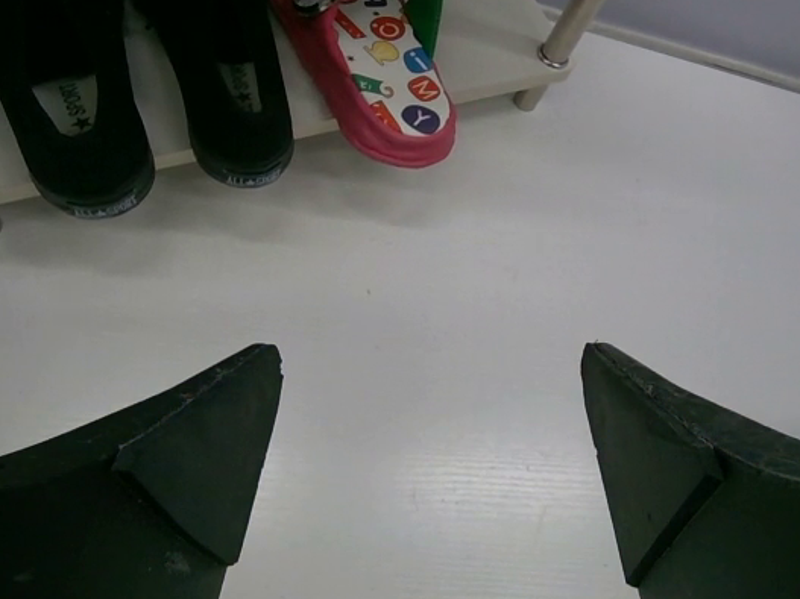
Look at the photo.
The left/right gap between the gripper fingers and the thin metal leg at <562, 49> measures 4.0 in to the right.
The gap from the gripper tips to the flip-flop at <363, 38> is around 13.7 in.
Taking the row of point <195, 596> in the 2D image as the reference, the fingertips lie above it.
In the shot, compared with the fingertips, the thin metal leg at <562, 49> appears higher.
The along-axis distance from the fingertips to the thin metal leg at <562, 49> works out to 16.0 in.
